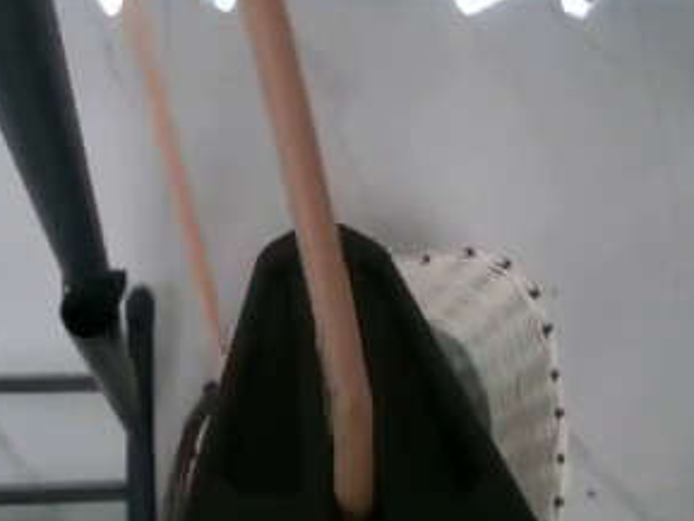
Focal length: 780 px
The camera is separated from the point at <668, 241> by 1.27 metres.
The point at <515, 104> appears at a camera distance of 1.29 metres.
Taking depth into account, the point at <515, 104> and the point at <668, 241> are 0.32 metres apart.
